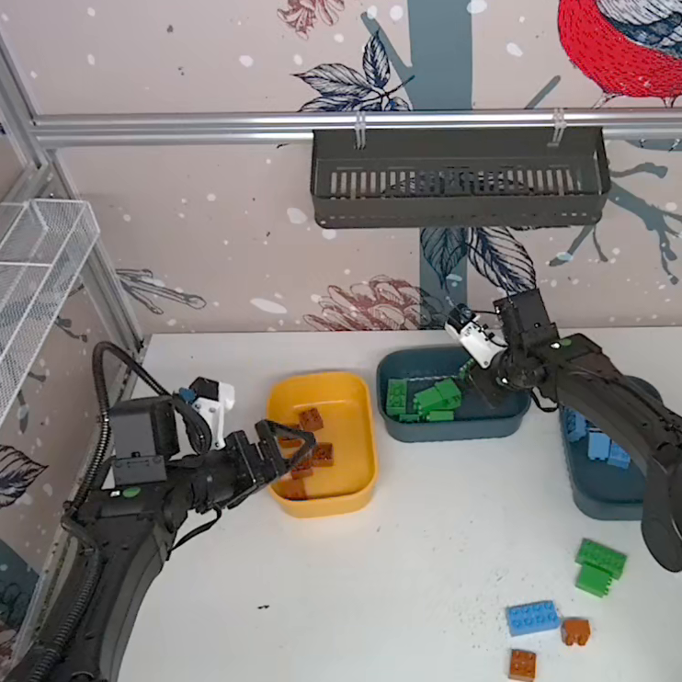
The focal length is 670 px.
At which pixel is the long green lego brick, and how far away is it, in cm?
(397, 388), 114.4 cm
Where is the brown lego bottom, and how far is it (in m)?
(523, 664), 0.840 m
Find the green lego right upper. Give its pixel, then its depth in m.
(599, 556), 0.942 m
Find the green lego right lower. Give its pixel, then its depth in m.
(592, 580), 0.926 m
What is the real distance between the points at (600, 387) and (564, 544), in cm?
32.0
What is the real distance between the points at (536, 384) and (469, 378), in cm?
15.9
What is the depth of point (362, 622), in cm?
90.2
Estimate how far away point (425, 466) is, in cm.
107.5
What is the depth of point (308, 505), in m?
1.00
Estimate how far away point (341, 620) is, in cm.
90.9
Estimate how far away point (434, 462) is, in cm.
107.9
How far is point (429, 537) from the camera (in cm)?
97.9
